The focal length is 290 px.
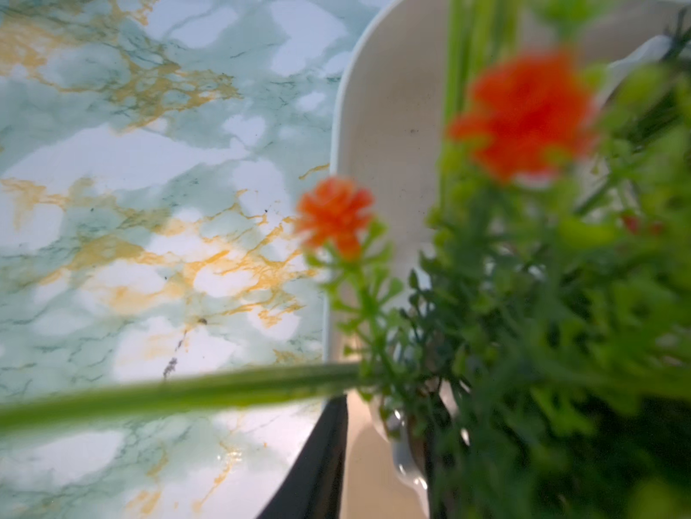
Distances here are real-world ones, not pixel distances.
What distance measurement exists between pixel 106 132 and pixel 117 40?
0.041m

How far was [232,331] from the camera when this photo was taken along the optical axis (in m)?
0.166

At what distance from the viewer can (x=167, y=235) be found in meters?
0.159

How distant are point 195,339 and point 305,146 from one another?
113mm

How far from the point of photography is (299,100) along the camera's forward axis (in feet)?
0.503

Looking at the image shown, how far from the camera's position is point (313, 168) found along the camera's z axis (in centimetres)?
15.8

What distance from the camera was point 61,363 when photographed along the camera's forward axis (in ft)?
0.540

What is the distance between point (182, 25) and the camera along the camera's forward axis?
0.148 metres

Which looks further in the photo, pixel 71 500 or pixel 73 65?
pixel 71 500

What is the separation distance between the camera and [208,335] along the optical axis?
6.53 inches

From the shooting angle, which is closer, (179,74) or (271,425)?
(179,74)

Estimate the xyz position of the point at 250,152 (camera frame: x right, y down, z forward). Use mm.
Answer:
(-49, -53, 156)

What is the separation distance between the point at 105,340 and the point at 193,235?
6.6cm

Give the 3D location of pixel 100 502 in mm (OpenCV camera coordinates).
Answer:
(-126, 118, 174)

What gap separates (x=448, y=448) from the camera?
2.75 inches

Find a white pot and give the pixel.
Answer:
(400, 450)

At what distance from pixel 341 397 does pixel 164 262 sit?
120 millimetres
